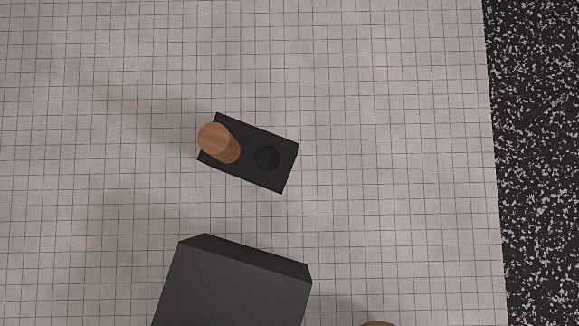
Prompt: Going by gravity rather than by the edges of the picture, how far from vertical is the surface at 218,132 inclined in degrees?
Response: 90

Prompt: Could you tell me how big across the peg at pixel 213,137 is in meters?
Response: 0.020

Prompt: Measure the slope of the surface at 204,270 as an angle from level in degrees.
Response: 0

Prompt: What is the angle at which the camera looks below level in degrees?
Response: 83

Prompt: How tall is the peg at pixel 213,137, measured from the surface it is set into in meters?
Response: 0.052

